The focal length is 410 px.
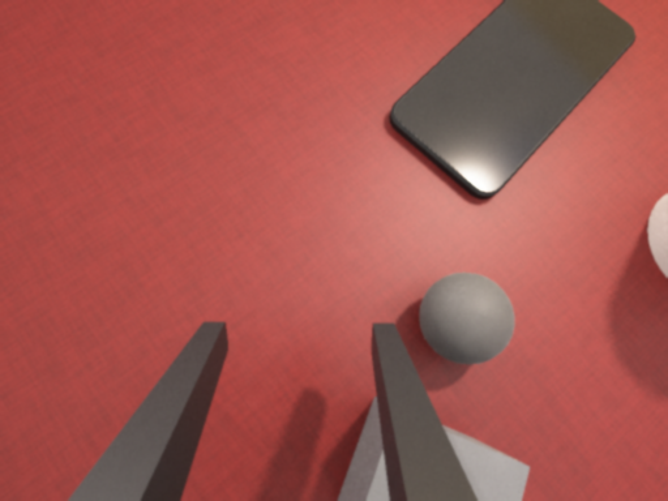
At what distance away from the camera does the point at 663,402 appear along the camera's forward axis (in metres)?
0.194

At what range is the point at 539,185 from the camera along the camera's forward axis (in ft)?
0.717

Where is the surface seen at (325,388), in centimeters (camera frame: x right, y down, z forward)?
(-0.4, 6.3, 18.6)

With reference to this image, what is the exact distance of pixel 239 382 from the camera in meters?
0.185

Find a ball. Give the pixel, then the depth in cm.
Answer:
[466,318], 15.9 cm

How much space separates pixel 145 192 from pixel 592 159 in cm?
24.1

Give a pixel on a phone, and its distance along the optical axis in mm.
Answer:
[509,88], 223 mm

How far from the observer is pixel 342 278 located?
0.655 ft

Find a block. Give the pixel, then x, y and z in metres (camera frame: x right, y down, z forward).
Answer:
[476, 462], at (0.048, 0.072, 0.137)

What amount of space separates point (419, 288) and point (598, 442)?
0.351ft

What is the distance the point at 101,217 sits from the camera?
7.88 inches

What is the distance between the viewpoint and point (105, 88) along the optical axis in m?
0.218

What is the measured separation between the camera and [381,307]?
0.197 meters

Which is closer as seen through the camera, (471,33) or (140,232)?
(140,232)

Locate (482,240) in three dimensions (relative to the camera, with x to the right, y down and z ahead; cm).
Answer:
(7.6, -0.5, 20.9)

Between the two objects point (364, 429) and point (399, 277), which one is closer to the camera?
point (364, 429)

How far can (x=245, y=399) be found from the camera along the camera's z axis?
0.183 metres

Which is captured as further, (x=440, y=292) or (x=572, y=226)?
(x=572, y=226)

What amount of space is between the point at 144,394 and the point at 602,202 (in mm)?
249

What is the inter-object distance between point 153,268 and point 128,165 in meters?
0.057
